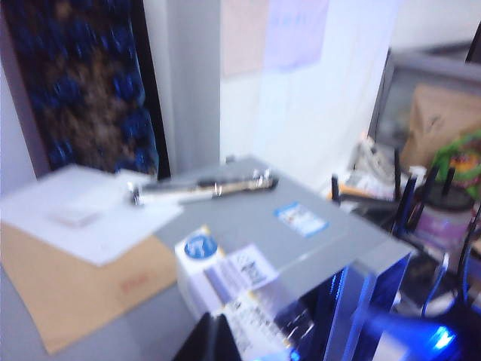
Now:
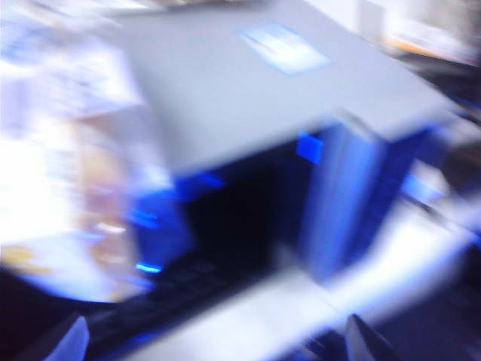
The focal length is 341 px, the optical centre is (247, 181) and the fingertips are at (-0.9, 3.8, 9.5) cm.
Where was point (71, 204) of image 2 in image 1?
[275, 335]
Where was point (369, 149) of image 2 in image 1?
[368, 281]
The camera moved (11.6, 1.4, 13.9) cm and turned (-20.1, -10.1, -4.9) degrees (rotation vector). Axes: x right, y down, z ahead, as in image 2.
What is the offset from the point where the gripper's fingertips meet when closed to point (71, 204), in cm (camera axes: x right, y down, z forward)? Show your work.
Same point in image 1: (275, 335)
Lens distortion: small
With the camera's turn undone = (275, 335) rotated by (20.1, 10.1, 4.9) degrees = (325, 212)
Parallax in x = 325 - 71 = 254 px
Pixels from centre = 325 - 247 = 78 px
Depth = (focal length * move right - pixels from centre * move ahead) / parallax = (341 * 11.6 - 78 * 13.9) / 254 = (3955.6 - 1084.2) / 254 = 2871.4 / 254 = 11.3 cm
Right of the camera = (x - centre x) * depth / focal length = (71 - 247) * 11.3 / 341 = -5.8 cm
Down from the camera = (y - centre y) * depth / focal length = (204 - 181) * 11.3 / 341 = 0.8 cm
From the fingertips = (right, down, depth) - fingertips = (-5.8, 0.8, 11.3) - (-0.9, 3.8, 9.5) = (-4.9, -3.0, 1.8) cm
Between the fingers? no
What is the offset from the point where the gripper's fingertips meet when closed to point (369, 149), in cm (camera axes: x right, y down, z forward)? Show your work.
Same point in image 1: (368, 281)
Lens distortion: small
With the camera's turn undone = (368, 281) rotated by (20.1, 10.1, 4.9) degrees = (429, 174)
Parallax in x = 429 - 369 = 60 px
Pixels from centre = 429 - 247 = 182 px
Depth = (focal length * move right - pixels from centre * move ahead) / parallax = (341 * 11.6 - 182 * 13.9) / 60 = (3955.6 - 2529.8) / 60 = 1425.8 / 60 = 23.8 cm
Right of the camera = (x - centre x) * depth / focal length = (369 - 247) * 23.8 / 341 = 8.5 cm
Down from the camera = (y - centre y) * depth / focal length = (149 - 181) * 23.8 / 341 = -2.2 cm
From the fingertips = (right, down, depth) - fingertips = (8.5, -2.2, 23.8) - (-0.9, 3.8, 9.5) = (9.4, -6.0, 14.3) cm
Between the fingers? no
